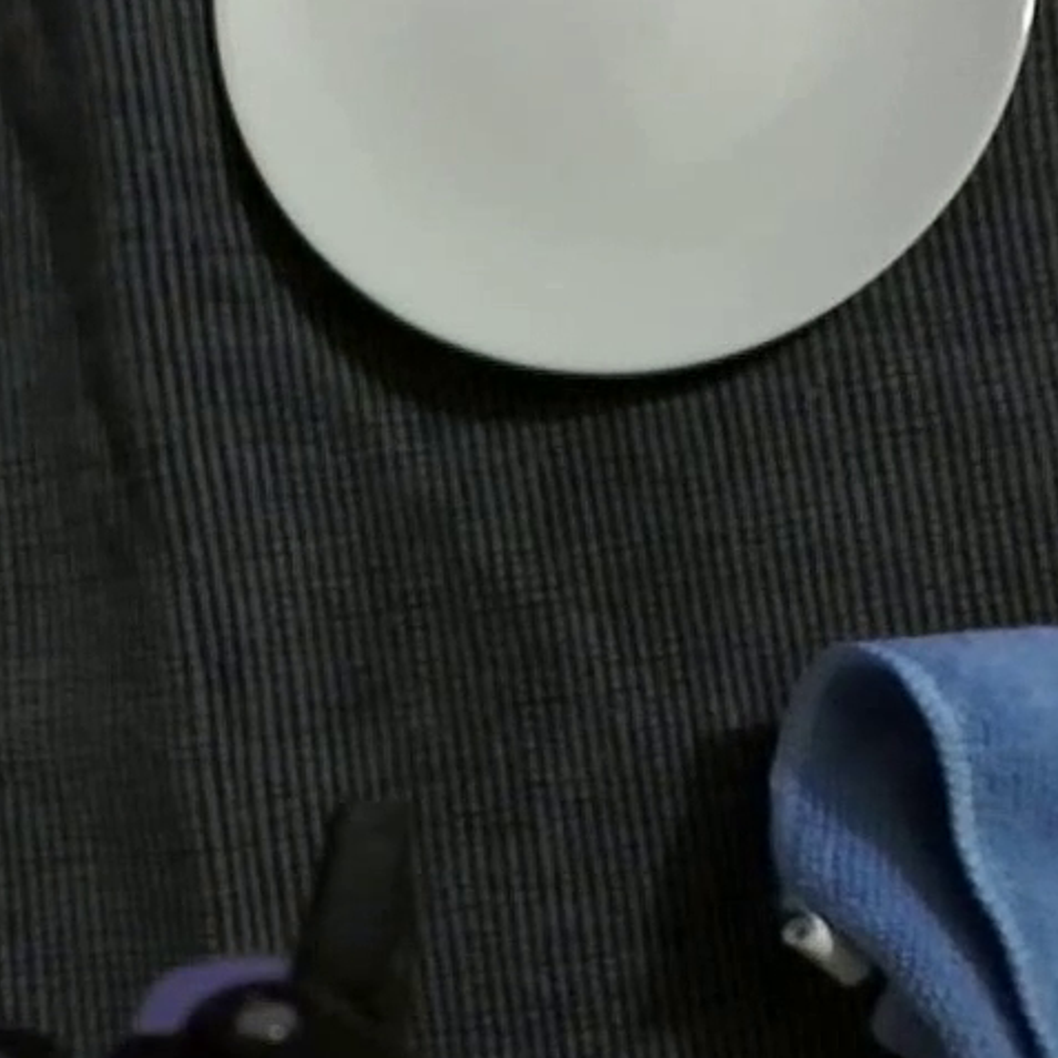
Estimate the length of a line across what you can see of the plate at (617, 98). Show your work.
True size ≈ 13.1 cm
Edge pixels: (240, 127), (994, 127)
Size in the image = 994 - 240 = 754 px
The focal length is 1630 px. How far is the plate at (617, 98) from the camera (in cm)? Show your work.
Depth = focal length × true size / size in the image = 1630 × 13.1 / 754 = 28.3 cm
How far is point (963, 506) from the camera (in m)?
0.282
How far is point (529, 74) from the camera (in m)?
0.287
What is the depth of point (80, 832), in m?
0.295
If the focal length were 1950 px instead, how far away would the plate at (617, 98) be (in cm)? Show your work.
Depth = focal length × true size / size in the image = 1950 × 13.1 / 754 = 33.9 cm
